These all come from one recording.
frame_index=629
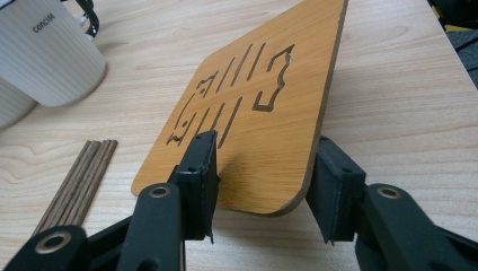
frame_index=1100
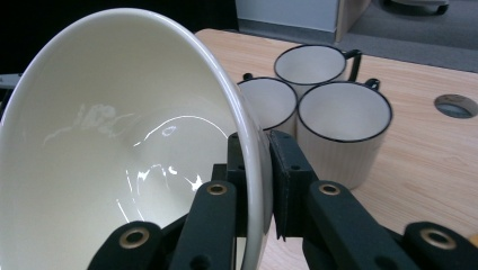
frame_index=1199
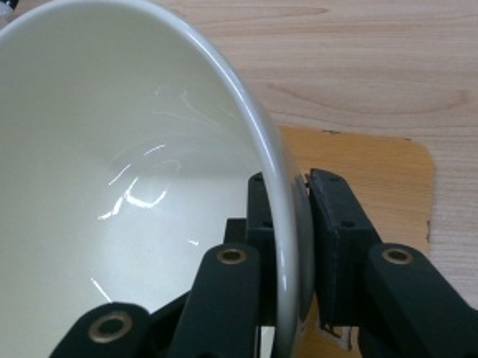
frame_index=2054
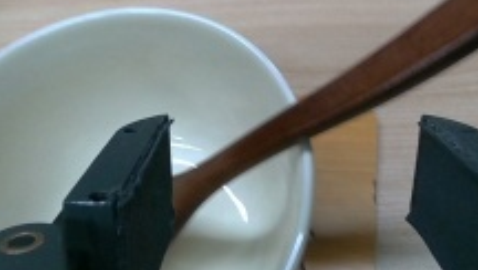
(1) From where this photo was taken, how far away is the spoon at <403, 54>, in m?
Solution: Approximately 0.09 m.
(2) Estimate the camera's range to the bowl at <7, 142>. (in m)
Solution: 0.17 m.
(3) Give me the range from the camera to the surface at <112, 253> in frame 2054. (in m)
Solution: 0.07 m or so.
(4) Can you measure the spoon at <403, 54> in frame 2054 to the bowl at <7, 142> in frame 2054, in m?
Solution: It's about 0.13 m.
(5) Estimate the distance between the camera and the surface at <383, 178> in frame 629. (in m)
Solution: It's roughly 0.14 m from the lens.
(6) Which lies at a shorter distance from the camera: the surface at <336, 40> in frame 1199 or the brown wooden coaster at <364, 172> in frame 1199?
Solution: The brown wooden coaster at <364, 172> in frame 1199 is closer.
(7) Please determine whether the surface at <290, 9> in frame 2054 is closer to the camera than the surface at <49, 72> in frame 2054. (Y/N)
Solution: N
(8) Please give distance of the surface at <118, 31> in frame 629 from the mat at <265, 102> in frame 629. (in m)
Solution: Roughly 0.31 m in a straight line.
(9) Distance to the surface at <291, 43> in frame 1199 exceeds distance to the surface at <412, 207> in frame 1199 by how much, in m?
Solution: Looks like 0.06 m.
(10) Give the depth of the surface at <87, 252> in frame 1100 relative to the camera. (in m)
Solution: Roughly 0.13 m from the viewpoint.
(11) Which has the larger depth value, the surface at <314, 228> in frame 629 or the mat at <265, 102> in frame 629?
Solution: Looks like the surface at <314, 228> in frame 629.
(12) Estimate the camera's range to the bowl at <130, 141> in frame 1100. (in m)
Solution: 0.16 m.
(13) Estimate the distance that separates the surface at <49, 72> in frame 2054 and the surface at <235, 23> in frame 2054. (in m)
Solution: Roughly 0.10 m in a straight line.
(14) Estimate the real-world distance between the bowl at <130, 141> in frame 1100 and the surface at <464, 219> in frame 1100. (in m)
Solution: 0.32 m
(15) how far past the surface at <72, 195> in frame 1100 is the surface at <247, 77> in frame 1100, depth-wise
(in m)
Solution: Depth difference is 0.19 m.
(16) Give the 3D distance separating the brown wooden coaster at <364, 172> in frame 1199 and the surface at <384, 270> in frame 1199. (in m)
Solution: It comes to 0.10 m.
